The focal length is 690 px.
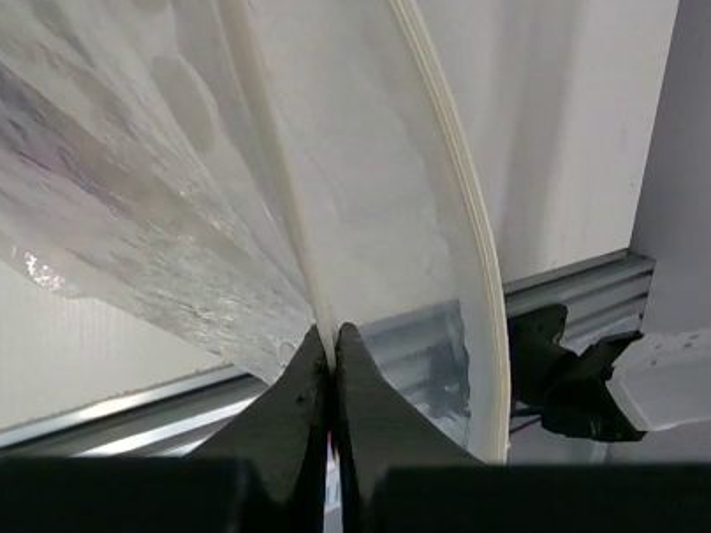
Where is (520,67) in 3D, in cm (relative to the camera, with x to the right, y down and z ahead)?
(13.2, -16.3, 55.6)

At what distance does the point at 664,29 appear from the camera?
2.336 ft

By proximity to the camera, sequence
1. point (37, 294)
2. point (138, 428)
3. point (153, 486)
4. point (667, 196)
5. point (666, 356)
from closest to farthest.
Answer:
1. point (153, 486)
2. point (37, 294)
3. point (138, 428)
4. point (666, 356)
5. point (667, 196)

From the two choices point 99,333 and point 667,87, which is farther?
point 667,87

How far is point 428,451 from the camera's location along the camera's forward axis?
0.270 ft

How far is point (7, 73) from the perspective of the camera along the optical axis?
298 millimetres

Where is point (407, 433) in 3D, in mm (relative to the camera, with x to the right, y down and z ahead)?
(6, 21, 88)

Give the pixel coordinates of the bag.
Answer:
(122, 160)

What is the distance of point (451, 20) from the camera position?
0.482 metres

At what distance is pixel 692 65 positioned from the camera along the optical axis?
787mm

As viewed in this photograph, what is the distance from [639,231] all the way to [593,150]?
0.236 metres

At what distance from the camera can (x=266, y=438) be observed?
8.5 centimetres

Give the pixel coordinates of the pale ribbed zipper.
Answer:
(467, 187)

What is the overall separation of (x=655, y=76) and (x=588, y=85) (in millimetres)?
137

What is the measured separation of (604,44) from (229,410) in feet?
1.560

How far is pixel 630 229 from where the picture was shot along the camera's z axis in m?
0.799

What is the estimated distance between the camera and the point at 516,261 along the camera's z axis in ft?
2.106

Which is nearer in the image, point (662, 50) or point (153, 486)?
point (153, 486)

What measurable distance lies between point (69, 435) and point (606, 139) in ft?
1.859
